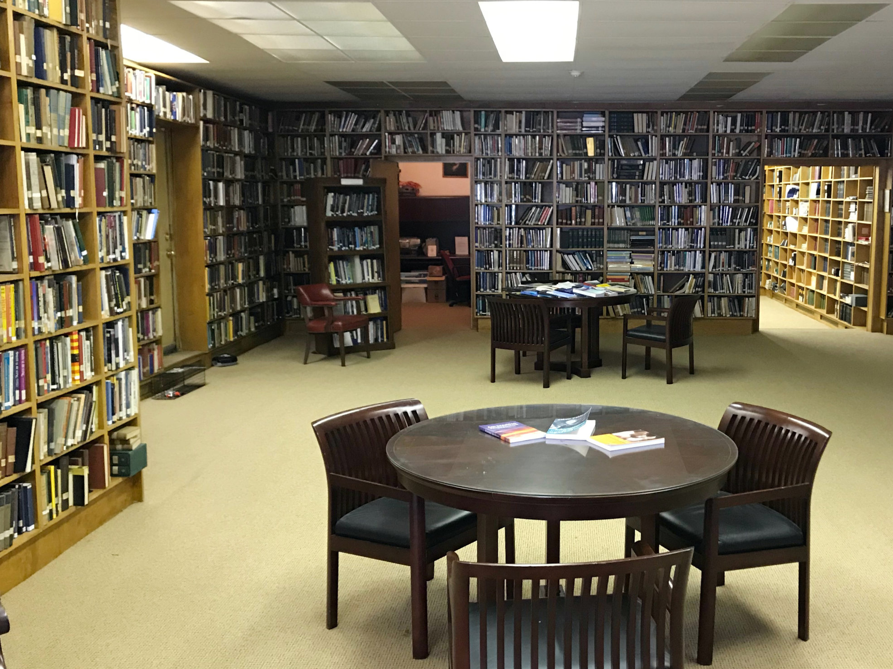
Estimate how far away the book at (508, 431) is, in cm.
310.0
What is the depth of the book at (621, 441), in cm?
299.6
